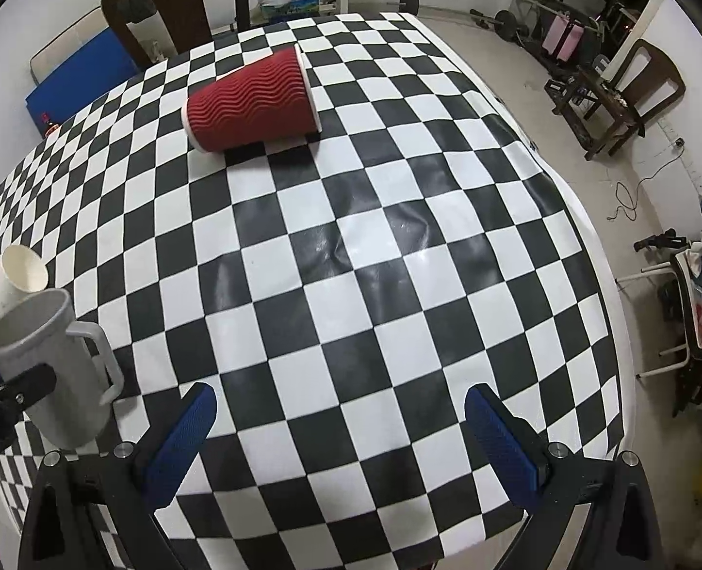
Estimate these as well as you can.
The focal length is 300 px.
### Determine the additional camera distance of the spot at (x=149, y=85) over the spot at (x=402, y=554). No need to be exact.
125 millimeters

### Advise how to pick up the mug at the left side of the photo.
Grip it by its handle or gently around its body, keeping it upright in case there is something inside.

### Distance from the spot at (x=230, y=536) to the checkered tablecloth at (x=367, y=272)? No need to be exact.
235 millimeters

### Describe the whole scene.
A table with a black and white checkered covering fills most of the view, with some cups on it and a pair of gripper jaws in the foreground. Wooden chairs and various household items stand on the pale floor around the table.

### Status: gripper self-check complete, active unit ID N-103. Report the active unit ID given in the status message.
N-103

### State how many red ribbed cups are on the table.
One

